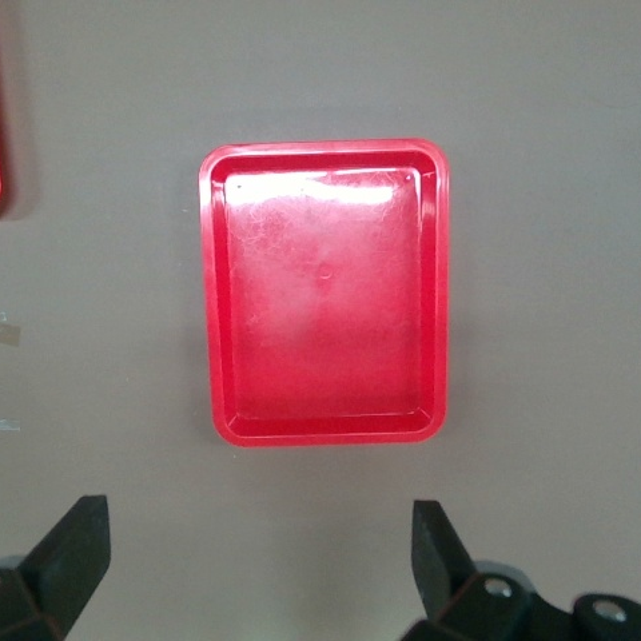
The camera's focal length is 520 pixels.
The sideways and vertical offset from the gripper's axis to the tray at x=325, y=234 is 4.3 centimeters to the right and 10.9 centimeters up.
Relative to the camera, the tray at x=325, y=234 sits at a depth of 57.9 centimeters.
